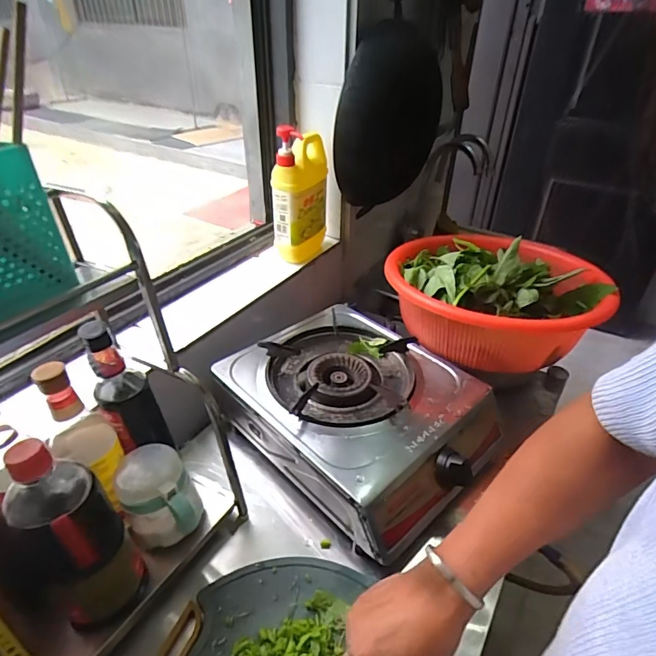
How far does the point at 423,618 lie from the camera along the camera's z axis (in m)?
0.328

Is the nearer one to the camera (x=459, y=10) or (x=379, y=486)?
(x=379, y=486)

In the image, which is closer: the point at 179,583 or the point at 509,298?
the point at 179,583

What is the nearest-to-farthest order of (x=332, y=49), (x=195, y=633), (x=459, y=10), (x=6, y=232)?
(x=6, y=232) → (x=195, y=633) → (x=332, y=49) → (x=459, y=10)

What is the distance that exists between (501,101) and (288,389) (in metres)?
2.430

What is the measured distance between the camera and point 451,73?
4.423 ft

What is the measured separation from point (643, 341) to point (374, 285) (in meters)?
1.763

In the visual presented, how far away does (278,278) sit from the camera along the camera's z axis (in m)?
0.983

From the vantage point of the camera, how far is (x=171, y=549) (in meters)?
0.549

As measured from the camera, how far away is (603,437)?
1.174 feet

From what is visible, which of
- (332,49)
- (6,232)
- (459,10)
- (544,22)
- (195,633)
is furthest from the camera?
(544,22)

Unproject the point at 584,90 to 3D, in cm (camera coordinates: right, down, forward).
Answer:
(114.5, -106.4, 201.3)

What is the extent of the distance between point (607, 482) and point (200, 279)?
2.366ft

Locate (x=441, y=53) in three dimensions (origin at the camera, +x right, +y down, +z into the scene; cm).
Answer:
(30.6, -73.7, 121.1)

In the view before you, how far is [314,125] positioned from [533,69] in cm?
184.0

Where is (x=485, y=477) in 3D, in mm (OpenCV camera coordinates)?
(228, 215, 649)

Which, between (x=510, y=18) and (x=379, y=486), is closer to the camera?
(x=379, y=486)

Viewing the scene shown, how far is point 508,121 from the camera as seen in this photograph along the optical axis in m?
2.511

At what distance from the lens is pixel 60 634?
476 mm

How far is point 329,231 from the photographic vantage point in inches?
38.45

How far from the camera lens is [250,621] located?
1.668 ft

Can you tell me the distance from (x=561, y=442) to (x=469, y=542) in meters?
0.112

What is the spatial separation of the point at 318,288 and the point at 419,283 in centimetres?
28.9
